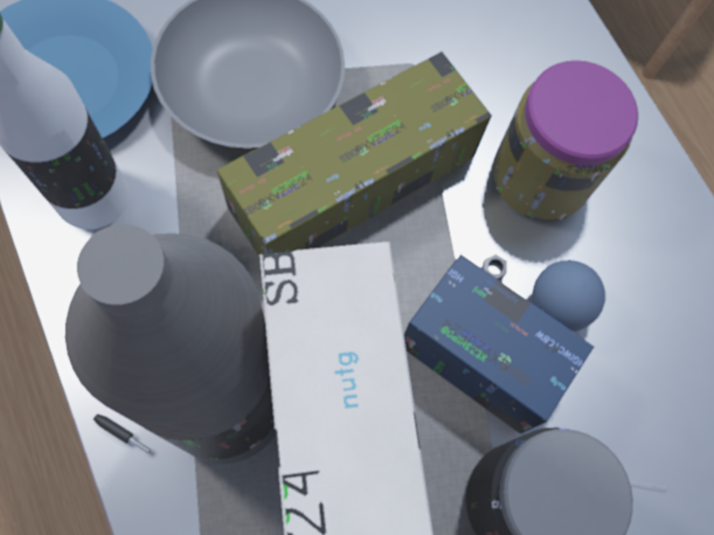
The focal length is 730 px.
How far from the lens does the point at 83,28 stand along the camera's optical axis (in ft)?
2.13

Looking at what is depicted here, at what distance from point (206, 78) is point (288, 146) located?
142mm

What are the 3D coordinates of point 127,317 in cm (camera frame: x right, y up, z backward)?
(-8.4, -1.8, -26.9)

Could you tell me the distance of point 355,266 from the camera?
0.947 feet

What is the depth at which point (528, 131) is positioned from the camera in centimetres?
53.4

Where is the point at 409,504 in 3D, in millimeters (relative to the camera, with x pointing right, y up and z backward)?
(19, -85, -259)

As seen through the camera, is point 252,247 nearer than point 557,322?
No

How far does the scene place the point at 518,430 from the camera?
54.9 cm

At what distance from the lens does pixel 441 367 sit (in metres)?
0.55

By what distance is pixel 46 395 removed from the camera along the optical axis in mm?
1243

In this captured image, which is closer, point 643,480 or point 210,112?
point 643,480

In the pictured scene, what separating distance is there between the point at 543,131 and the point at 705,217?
0.21 metres

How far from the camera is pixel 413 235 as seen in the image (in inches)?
23.86

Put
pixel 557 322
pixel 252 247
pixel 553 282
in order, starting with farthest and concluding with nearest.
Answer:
pixel 252 247
pixel 553 282
pixel 557 322

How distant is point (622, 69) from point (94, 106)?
47.5 cm

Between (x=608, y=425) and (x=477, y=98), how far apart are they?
10.90 inches

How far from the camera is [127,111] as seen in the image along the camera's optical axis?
2.007ft
